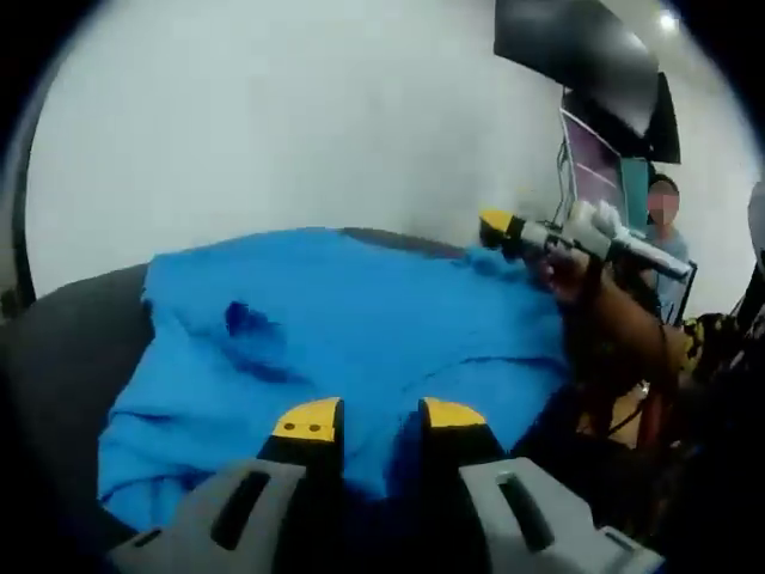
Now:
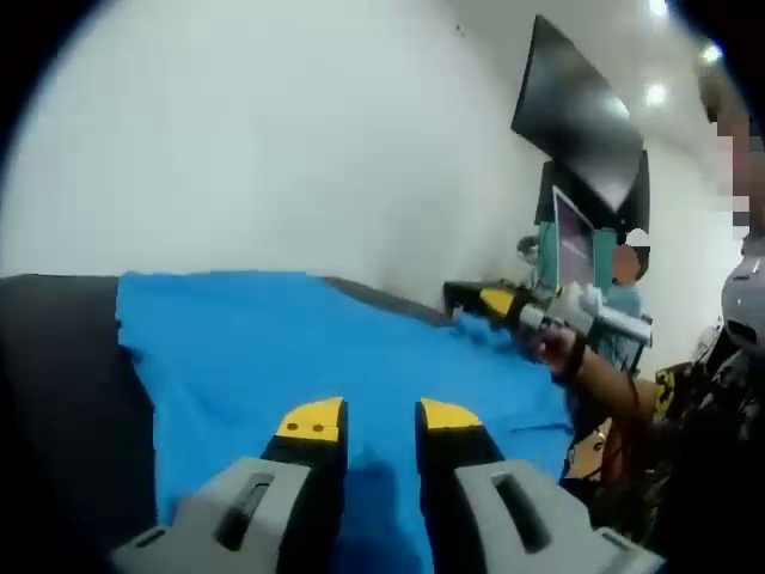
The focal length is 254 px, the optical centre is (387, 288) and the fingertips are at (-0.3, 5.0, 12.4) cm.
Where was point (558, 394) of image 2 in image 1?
[559, 323]
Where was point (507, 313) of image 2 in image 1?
[507, 232]
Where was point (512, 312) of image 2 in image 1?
[512, 231]
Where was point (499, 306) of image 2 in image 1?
[498, 225]
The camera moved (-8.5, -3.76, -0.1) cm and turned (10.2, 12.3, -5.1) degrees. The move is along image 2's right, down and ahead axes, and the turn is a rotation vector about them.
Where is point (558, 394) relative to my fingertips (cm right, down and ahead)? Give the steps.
In image 1: (559, 323)
Lens distortion: too large to triangulate
Depth ≈ 22.5 cm
Right of the camera ≈ 19.7 cm
Down from the camera ≈ 12.2 cm
From the fingertips = (right, down, depth) - fingertips = (19.7, 12.2, 22.5) - (-0.3, 5.0, 12.4) = (20.0, 7.2, 10.1) cm
Is that point where the fingertips would close? no
